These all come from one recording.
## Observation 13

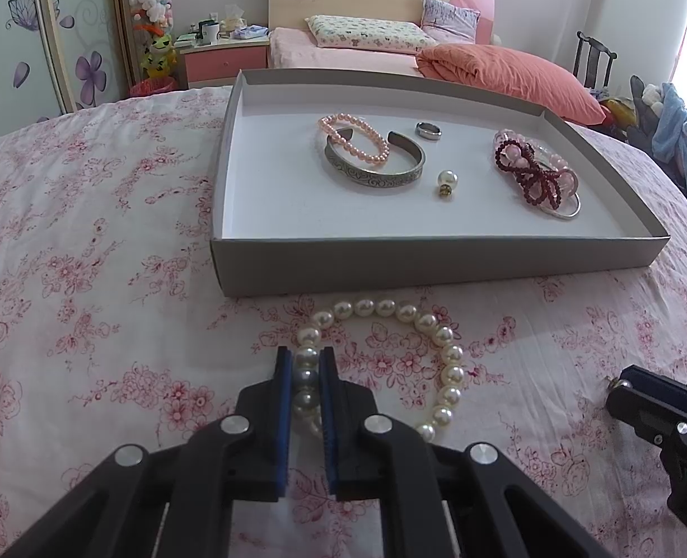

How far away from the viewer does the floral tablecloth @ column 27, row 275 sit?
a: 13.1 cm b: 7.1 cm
a
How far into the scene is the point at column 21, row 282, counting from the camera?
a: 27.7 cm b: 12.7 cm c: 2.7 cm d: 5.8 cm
b
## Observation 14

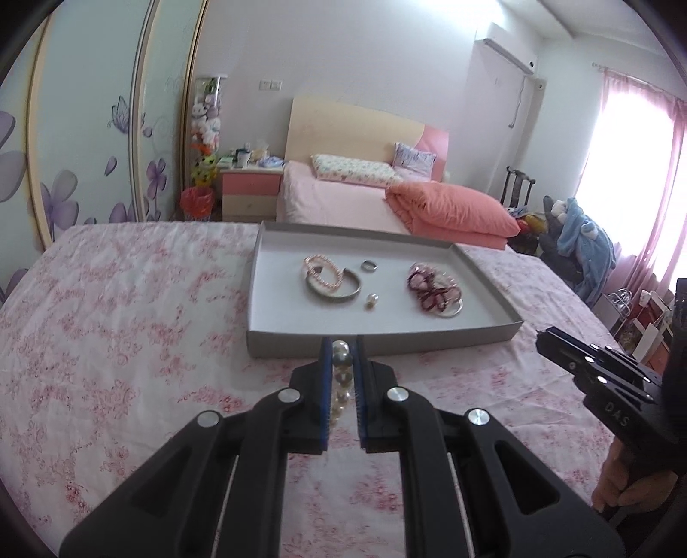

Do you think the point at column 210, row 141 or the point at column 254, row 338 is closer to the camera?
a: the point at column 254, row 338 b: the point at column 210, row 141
a
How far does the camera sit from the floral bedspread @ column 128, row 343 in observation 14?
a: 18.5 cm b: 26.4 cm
a
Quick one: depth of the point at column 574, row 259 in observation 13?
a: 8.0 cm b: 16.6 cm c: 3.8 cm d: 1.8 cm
b
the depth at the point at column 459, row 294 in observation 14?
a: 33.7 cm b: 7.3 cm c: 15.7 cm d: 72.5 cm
a
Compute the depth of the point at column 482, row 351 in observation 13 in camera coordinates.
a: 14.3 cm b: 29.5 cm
a
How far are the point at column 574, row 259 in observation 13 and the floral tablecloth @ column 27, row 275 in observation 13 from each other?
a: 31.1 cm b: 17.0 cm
a
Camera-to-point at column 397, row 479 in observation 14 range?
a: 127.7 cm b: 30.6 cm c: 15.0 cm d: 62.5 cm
c
